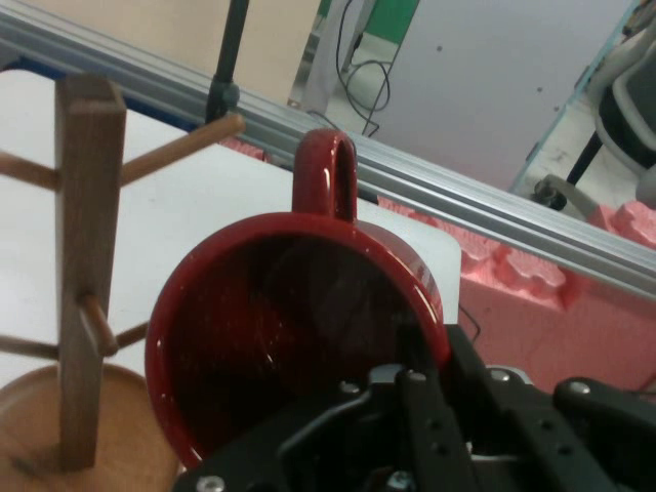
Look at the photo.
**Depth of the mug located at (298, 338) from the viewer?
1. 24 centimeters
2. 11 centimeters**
1

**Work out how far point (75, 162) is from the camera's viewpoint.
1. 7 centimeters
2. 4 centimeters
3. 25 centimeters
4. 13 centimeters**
3

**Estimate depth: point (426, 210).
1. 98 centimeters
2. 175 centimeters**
1

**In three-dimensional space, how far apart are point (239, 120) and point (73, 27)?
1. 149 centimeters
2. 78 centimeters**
2

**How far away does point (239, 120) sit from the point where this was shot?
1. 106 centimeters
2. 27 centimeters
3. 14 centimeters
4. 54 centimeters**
2

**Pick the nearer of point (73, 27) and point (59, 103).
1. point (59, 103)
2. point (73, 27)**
1

